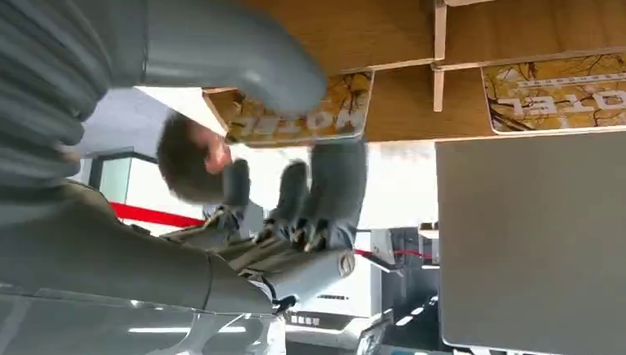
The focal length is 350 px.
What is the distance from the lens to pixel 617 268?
21.2cm

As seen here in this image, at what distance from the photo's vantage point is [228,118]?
16.7cm

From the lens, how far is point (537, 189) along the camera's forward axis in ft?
0.815

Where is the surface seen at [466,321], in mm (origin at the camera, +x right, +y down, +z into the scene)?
(101, 95, 226)

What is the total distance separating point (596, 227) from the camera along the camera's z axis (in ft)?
0.741

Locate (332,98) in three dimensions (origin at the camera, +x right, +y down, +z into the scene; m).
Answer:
(0.008, -0.030, 0.135)

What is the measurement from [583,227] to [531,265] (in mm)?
43

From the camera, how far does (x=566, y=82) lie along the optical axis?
0.366 ft

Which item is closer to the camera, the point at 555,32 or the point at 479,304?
the point at 555,32

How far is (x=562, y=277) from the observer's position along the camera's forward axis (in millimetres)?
220

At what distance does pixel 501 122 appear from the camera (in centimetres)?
11.0

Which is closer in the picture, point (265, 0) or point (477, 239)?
point (265, 0)

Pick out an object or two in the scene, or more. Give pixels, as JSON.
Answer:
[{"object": "card", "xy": [301, 120]}]

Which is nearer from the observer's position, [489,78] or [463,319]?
[489,78]

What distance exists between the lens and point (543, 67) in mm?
118

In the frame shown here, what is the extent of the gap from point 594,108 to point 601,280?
6.61 inches

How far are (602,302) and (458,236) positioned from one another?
0.091 meters

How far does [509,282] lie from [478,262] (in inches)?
0.90
